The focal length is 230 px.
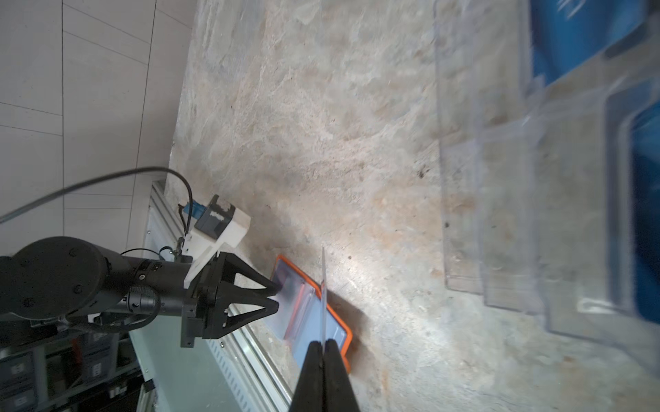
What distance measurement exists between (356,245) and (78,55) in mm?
605

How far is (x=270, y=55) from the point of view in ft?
1.058

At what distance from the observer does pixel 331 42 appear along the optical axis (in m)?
0.261

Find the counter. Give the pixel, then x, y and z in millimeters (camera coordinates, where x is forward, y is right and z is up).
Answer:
[321,124], at (275, 4, 108)

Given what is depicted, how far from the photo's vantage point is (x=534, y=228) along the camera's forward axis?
165 mm

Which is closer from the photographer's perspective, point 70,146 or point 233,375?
point 233,375

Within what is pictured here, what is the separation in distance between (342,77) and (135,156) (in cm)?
56.9

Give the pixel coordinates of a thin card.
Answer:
(323,285)

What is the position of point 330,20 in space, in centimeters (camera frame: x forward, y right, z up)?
(26.0, 1.4, 21.2)

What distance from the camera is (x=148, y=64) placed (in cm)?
49.4

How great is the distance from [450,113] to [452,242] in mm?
102

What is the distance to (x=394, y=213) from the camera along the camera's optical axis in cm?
22.7

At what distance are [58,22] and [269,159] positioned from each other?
1.464 ft

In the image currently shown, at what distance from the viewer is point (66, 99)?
1.474 feet

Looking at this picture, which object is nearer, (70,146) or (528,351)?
(528,351)

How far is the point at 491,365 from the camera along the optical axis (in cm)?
18.6

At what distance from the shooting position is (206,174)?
450 millimetres

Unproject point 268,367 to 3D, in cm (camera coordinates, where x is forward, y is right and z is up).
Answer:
(35.8, -7.7, -21.0)

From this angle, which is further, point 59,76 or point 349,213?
point 59,76
